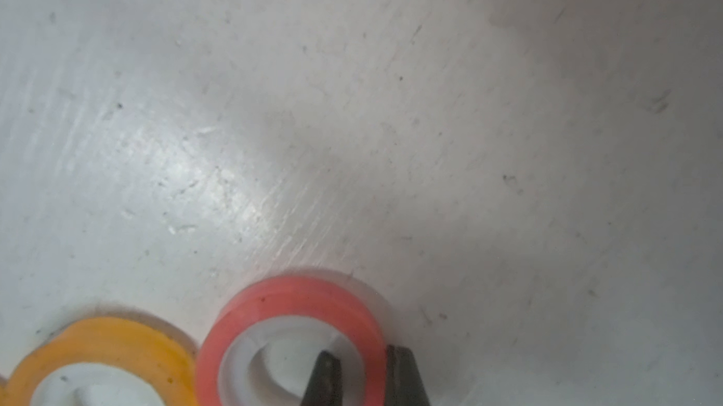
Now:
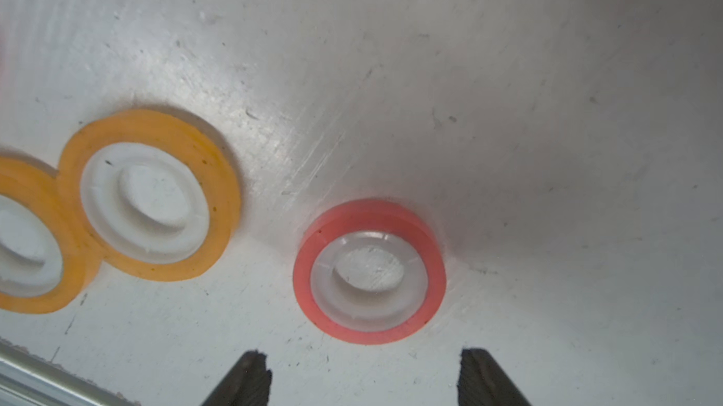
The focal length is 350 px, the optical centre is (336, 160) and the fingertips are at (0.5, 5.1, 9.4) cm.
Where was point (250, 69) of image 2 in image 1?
[222, 276]
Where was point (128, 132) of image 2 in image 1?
[87, 352]
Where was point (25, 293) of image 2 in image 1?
out of view
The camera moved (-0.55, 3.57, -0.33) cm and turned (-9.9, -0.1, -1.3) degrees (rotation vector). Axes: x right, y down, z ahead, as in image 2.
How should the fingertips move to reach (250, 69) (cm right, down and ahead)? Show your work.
In image 1: (222, 276)
Lens distortion: small, but non-square pixels can throw off triangulation
Depth ≈ 9.9 cm
Right of the camera ≈ -2.5 cm
Down from the camera ≈ -2.4 cm
From the fingertips = (right, down, depth) − fingertips = (-2.5, -2.4, 9.9) − (0.5, 5.1, 9.4) = (-3.0, -7.5, 0.5) cm
If I closed now, would that point be between the fingertips? no
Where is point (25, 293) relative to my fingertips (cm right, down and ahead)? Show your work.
In image 1: out of view, so can't triangulate
Depth ≈ 12.5 cm
Right of the camera ≈ -11.2 cm
Down from the camera ≈ 4.4 cm
From the fingertips = (right, down, depth) − fingertips = (-11.2, 4.4, 12.5) − (0.5, 5.1, 9.4) = (-11.7, -0.7, 3.1) cm
If I closed now, would that point be between the fingertips? no
